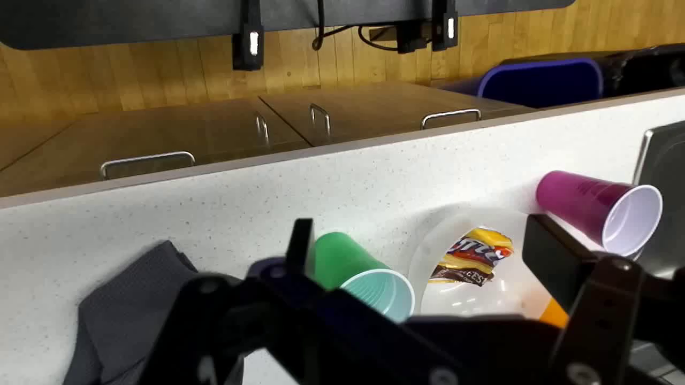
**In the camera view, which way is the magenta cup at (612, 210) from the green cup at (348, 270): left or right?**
right

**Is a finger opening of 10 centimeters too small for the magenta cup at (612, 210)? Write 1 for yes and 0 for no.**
0

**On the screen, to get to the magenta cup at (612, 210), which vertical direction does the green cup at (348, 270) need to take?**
up

